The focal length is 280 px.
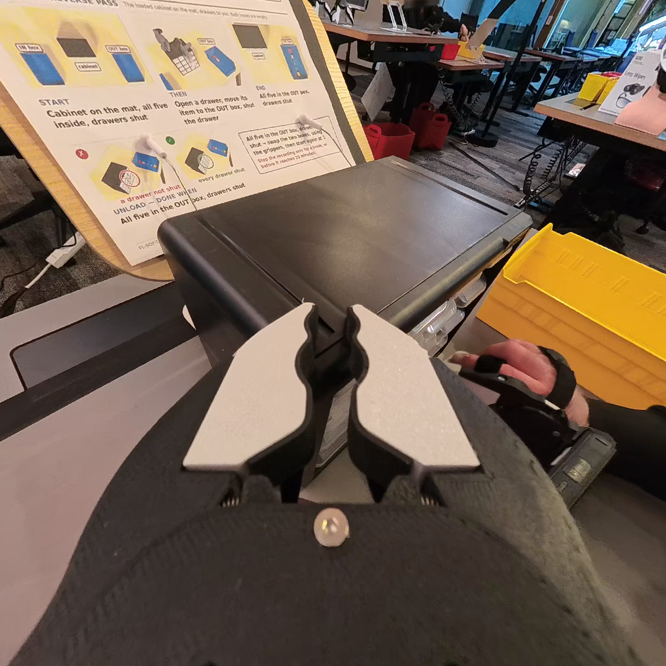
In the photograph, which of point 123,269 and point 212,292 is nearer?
point 212,292

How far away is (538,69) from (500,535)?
7.155m

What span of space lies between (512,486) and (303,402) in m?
0.051

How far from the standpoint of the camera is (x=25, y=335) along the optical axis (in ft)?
1.169

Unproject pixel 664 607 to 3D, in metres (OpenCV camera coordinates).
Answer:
(0.302, 0.250, 0.256)

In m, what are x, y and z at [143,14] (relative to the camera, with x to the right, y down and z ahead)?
(-0.151, -0.253, 0.221)

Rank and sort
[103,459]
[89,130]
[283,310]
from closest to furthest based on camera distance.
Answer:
[283,310] → [89,130] → [103,459]

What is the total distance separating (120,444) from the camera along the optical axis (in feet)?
0.954

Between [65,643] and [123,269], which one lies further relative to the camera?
[123,269]

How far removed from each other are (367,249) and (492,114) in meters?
4.484

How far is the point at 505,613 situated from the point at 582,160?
16.242 ft

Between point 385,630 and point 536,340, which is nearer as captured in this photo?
point 385,630

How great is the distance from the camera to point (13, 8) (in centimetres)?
17.8

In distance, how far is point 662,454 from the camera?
0.894 ft

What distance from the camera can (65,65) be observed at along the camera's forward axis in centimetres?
19.2

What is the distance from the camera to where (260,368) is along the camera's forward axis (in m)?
0.090

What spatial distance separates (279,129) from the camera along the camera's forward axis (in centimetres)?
29.2

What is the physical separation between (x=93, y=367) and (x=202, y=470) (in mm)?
383

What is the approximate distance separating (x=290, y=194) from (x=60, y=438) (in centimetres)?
33.6

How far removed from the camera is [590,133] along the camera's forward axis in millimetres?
1310

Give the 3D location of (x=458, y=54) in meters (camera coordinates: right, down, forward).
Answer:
(1.241, -2.765, 2.768)

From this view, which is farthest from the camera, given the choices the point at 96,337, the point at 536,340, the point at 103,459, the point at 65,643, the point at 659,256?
the point at 659,256

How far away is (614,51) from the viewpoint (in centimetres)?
468.8
